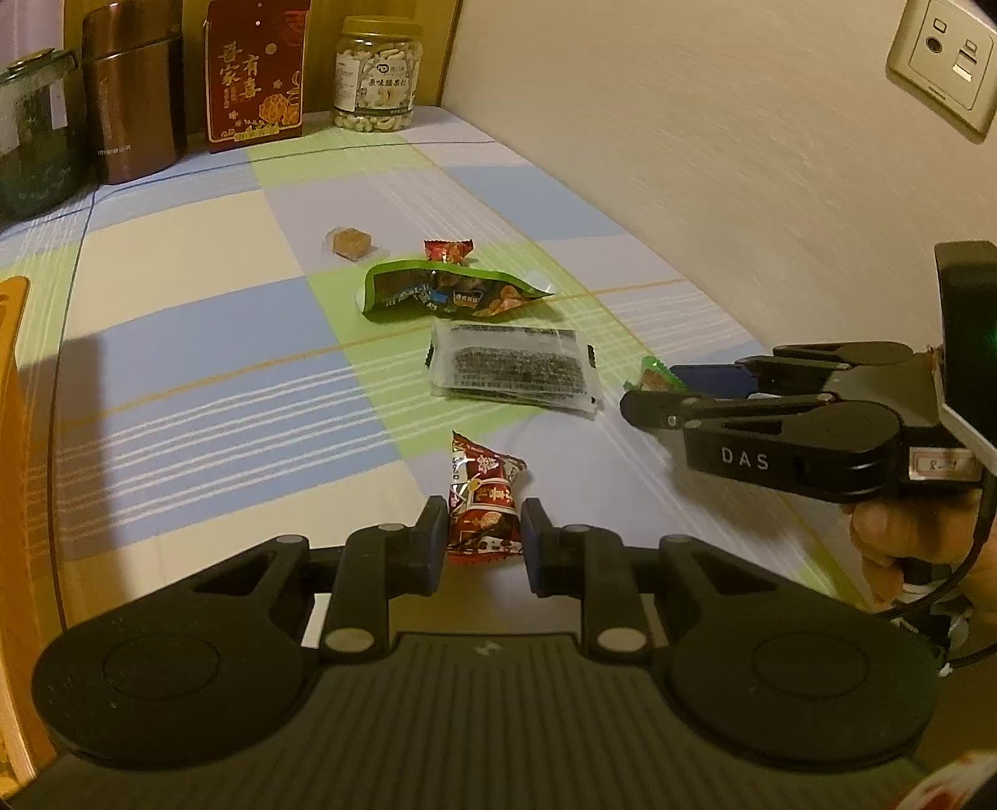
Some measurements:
Scanning upward from the bottom edge of the image, which of the brown cube located at x=351, y=243 or the small red packet located at x=483, y=510 do you hit first? the small red packet
If you moved straight from the lens to each object at the same pace, which trip, to the small red packet located at x=483, y=510 or the brown cube located at x=351, y=243, would be slower? the brown cube
